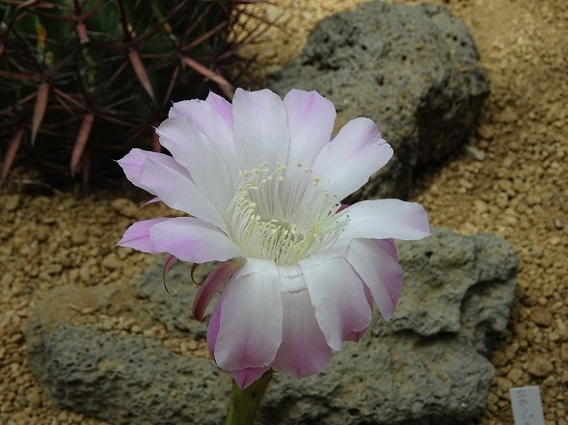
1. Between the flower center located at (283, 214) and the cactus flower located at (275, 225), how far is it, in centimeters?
1.5 cm.
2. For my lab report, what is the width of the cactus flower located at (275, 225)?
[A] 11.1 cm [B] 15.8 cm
[A] 11.1 cm
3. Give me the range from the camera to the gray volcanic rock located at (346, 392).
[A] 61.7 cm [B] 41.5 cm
[A] 61.7 cm
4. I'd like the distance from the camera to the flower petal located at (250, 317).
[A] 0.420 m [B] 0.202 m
[A] 0.420 m
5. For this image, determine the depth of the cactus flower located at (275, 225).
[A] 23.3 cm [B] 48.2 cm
[B] 48.2 cm
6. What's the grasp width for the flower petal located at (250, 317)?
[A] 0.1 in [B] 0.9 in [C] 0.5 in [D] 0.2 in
[B] 0.9 in
